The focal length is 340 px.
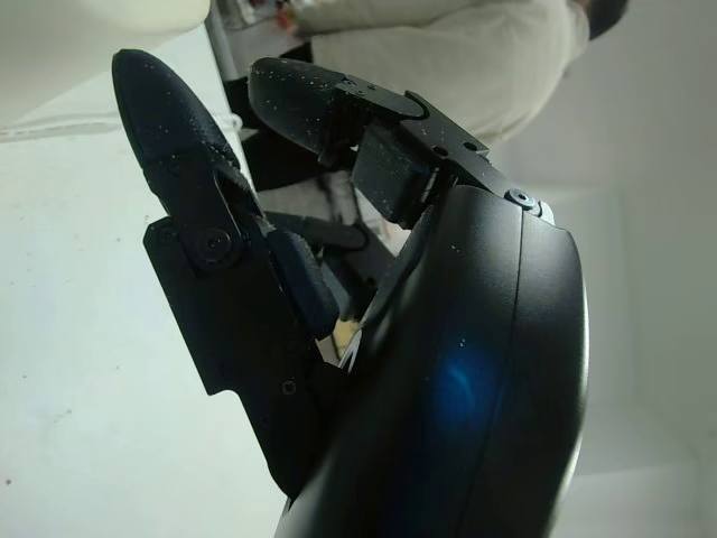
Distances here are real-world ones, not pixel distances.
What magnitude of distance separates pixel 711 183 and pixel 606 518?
253.1 cm

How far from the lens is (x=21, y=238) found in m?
0.219

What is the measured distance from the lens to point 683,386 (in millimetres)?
2197

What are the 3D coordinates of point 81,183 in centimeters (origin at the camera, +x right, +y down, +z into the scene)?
(-21.0, -6.3, 26.4)

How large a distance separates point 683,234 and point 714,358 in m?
0.811

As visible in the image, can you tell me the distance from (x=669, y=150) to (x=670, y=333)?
3.870 ft

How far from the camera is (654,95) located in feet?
6.311

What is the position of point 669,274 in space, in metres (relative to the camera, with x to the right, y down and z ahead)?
(2.063, 0.070, 2.113)

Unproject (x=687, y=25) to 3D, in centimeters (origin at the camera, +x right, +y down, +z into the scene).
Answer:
(185.2, -129.4, 171.6)

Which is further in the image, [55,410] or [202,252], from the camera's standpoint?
[55,410]

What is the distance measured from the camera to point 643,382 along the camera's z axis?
2.374 m

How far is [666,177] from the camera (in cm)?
199.9

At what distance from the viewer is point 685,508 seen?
2204mm

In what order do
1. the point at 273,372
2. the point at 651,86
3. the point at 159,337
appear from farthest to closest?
the point at 651,86, the point at 159,337, the point at 273,372

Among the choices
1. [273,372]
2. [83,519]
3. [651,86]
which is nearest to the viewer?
[273,372]

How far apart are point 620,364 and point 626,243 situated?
3.016ft

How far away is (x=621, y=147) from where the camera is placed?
6.967 feet

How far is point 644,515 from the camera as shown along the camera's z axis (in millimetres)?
2367

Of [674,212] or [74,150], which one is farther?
[674,212]

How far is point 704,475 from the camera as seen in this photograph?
214.0cm

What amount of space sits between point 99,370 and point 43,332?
4.9cm

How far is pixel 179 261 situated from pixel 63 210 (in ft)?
0.826
